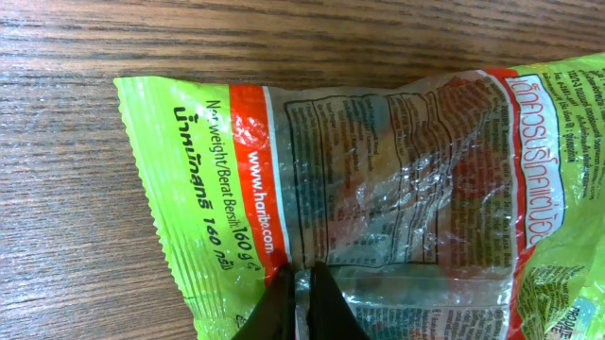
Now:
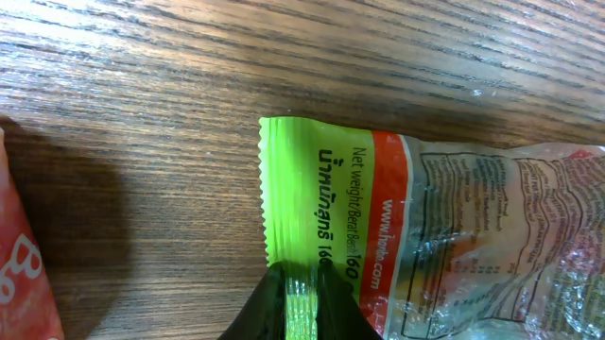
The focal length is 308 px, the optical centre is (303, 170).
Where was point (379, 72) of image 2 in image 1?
[139, 42]
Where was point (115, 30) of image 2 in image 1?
out of view
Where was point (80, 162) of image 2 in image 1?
out of view
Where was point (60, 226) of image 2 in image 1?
out of view
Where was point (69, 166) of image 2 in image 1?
out of view
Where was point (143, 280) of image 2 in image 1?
out of view
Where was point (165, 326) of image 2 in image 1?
out of view
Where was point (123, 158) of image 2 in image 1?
out of view
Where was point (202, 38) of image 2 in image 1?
out of view
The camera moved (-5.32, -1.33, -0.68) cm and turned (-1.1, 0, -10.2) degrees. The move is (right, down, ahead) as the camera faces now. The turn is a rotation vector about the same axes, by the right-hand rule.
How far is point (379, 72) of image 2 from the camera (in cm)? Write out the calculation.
Match in image 1: (139, 42)
Lens distortion: small
Corrected for the turn = (139, 42) rotated by (1.1, 0, 10.2) degrees = (164, 8)
Shift in x = 164 - 379 = -215 px
Pixels from centre = 164 - 303 = -139 px
Depth = (focal length · move right - pixels from centre · move ahead) / shift = (308 · (-5.32) - (-139) · (-0.68)) / (-215) = (-1638.56 - 94.52) / (-215) = -1733.08 / (-215) = 8.1 cm
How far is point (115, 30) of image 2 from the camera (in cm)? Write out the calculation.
Match in image 1: out of view, so can't triangulate
Depth ≈ 6.2 cm
